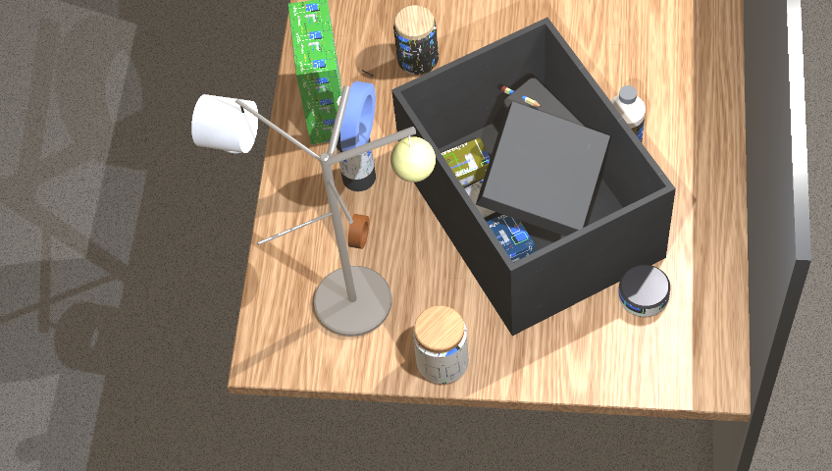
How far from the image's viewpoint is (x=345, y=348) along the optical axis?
2689 mm

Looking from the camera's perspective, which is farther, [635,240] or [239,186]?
[239,186]

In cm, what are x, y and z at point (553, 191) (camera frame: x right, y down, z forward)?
(22.2, -7.0, 259.6)

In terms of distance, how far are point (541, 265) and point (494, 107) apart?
0.435m

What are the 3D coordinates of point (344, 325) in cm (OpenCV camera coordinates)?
(-11.9, 15.0, 269.6)

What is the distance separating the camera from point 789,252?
220.6 cm

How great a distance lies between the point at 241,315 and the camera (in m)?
2.734

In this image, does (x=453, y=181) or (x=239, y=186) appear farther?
(x=239, y=186)

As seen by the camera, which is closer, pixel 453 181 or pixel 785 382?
pixel 453 181

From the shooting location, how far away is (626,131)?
8.570ft

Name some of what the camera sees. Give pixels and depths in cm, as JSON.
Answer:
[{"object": "box", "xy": [543, 170], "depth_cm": 260.0}]

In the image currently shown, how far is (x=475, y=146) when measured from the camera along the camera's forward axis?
2.807 meters

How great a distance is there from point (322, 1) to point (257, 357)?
0.629 meters

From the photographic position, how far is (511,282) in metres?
2.524

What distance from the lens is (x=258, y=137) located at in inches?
144.53

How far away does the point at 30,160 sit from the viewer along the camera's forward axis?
367.8 cm

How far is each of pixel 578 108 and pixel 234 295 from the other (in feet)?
3.355

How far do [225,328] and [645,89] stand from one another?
3.502 ft
